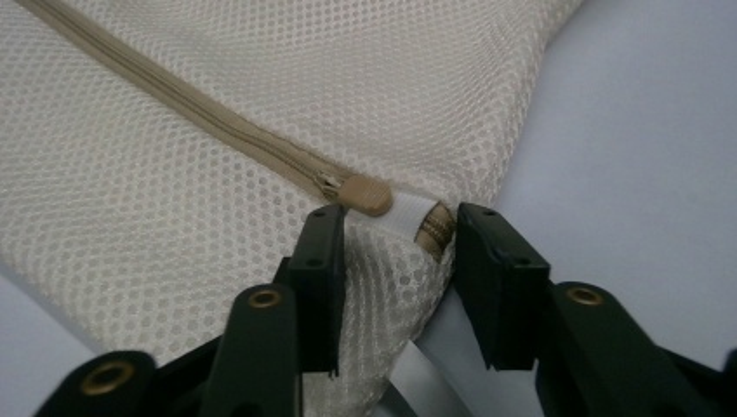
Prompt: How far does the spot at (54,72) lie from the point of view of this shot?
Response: Approximately 0.169 m.

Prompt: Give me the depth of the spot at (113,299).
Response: Approximately 0.105 m.

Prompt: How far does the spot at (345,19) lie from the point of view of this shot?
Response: Approximately 0.181 m.

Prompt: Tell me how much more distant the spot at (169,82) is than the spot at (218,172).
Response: Approximately 0.028 m.

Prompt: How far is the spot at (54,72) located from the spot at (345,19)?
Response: Approximately 0.134 m.

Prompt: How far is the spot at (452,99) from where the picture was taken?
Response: Approximately 0.156 m.

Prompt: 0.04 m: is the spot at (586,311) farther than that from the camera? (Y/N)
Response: Y.

